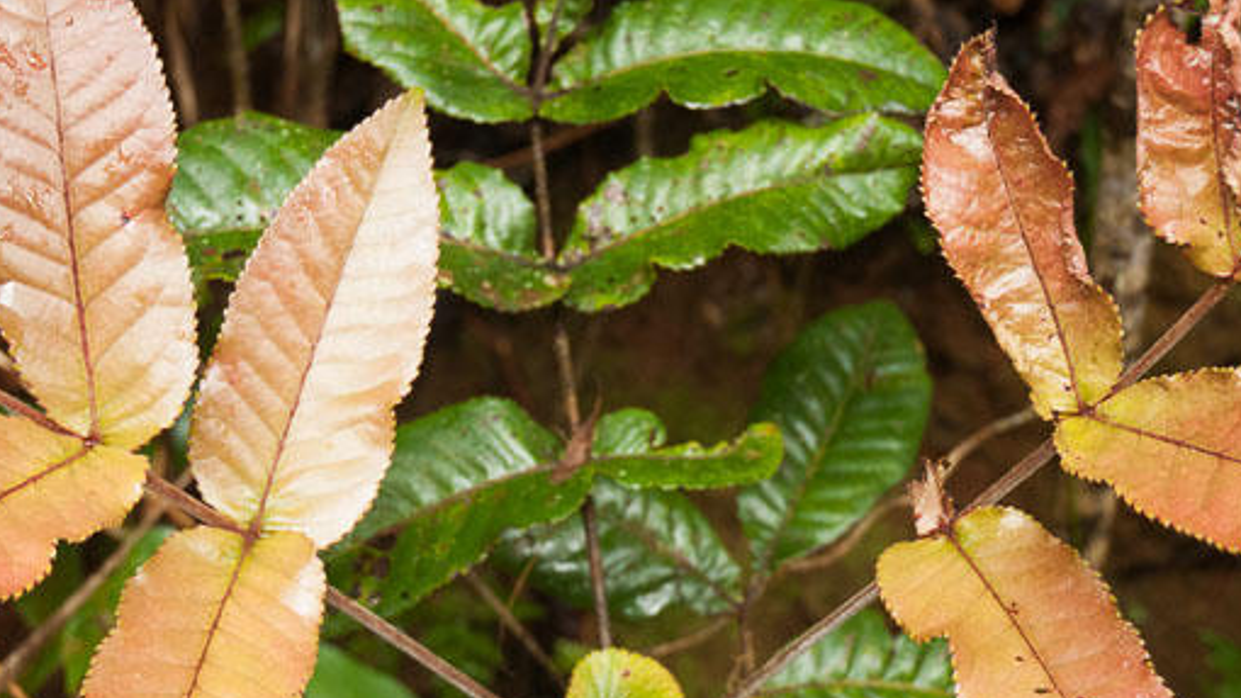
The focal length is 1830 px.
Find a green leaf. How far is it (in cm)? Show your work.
Pixel: (743, 52)
Endpoints: (558, 66), (928, 52)
Span in pixels = sqrt((928 - 558)^2 + (66 - 52)^2) = 370 px
Real span ≈ 5.8 cm
Depth = focal length * real span / span in pixels = 1830 * 5.8 / 370 = 28.7 cm
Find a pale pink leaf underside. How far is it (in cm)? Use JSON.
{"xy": [76, 178], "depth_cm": 22.0}
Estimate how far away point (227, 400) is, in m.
0.22
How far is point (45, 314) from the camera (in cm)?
22.2
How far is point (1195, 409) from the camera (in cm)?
21.8
